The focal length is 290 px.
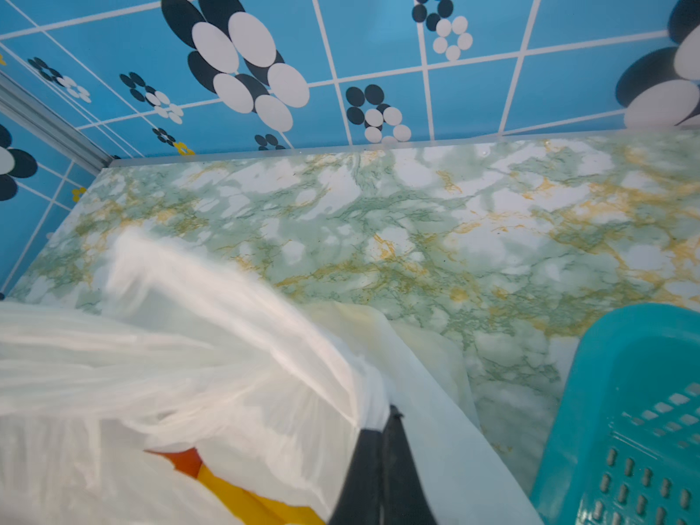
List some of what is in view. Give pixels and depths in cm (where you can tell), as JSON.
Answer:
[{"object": "marble table", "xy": [434, 228], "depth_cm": 29.0}, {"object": "plastic bag", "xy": [138, 363]}]

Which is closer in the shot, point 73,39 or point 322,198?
point 322,198

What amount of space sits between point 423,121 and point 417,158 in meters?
0.05

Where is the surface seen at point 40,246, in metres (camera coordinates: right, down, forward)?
(-0.580, -0.030, 0.613)

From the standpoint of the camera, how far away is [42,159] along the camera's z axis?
604 mm

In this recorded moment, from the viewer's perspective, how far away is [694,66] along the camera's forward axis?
22.2cm

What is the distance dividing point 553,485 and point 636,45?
1.086 ft

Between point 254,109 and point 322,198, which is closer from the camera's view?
point 322,198

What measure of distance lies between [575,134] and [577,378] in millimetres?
286

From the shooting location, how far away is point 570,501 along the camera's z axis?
0.10 meters

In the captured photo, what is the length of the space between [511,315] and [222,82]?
0.44 metres

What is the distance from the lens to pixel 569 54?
0.814 ft

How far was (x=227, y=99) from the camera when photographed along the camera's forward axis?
431 millimetres

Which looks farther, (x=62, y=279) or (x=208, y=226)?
(x=62, y=279)

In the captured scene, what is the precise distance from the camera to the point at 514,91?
0.29 meters

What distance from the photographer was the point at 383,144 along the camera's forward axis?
405 millimetres

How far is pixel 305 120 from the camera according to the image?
0.41 meters

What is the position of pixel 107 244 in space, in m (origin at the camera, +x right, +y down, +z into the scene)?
(-0.372, -0.027, 0.491)
